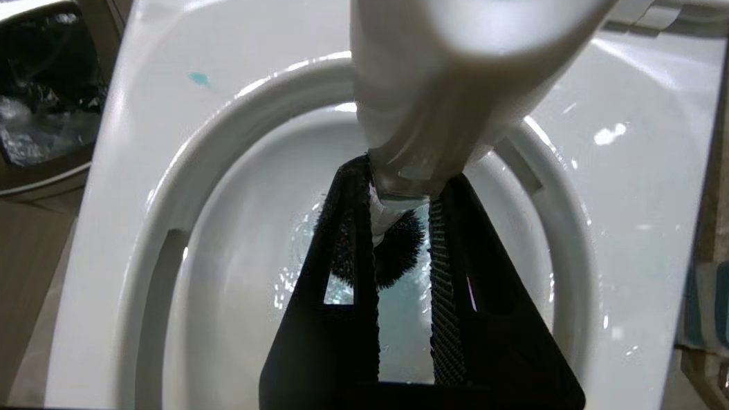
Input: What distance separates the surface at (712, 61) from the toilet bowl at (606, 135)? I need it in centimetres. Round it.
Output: 9cm
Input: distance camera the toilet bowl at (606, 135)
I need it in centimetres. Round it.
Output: 28cm
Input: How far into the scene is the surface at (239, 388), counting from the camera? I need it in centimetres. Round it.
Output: 37cm
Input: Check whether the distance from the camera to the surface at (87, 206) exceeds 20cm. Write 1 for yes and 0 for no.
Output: 1
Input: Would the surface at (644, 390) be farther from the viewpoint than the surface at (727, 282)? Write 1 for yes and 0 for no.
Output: 0
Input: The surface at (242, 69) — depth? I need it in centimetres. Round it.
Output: 29cm
